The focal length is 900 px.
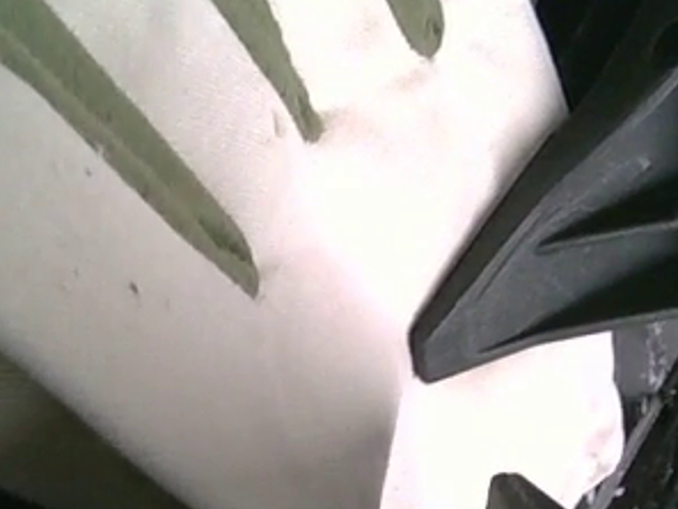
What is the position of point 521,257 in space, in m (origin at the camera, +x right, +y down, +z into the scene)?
(0.037, 0.001, 0.186)

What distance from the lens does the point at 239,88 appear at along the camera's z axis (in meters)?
0.13

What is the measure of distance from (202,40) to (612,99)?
9.0 centimetres

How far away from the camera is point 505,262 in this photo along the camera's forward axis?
18.3 centimetres

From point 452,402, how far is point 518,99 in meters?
0.07

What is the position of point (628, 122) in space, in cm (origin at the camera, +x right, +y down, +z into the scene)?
(5.6, -2.5, 17.6)

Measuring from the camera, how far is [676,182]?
0.645 feet

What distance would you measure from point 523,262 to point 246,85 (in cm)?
8.1

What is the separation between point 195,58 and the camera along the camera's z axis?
122mm

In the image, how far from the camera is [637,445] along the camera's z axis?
0.43 metres

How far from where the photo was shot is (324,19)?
140mm

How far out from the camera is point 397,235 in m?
0.16

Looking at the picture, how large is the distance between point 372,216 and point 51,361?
0.07 meters

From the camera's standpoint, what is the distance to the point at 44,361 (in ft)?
0.32

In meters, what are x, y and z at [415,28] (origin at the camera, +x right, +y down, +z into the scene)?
(0.013, -0.036, 0.153)

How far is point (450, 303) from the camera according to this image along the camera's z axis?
0.18 m
